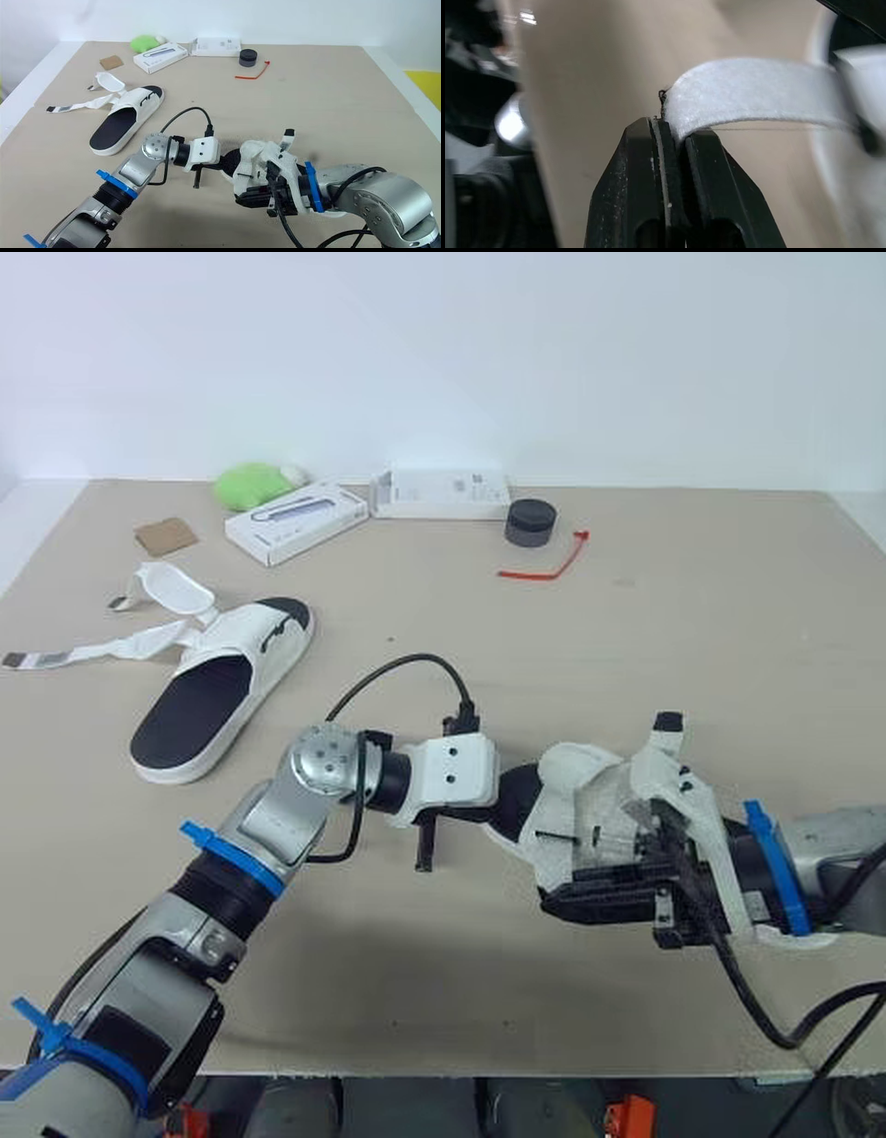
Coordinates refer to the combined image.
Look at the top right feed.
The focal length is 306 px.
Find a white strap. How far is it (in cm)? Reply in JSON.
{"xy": [754, 96], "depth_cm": 7.6}
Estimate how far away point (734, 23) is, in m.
0.159
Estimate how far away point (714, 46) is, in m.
0.160
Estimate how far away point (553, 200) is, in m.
0.161
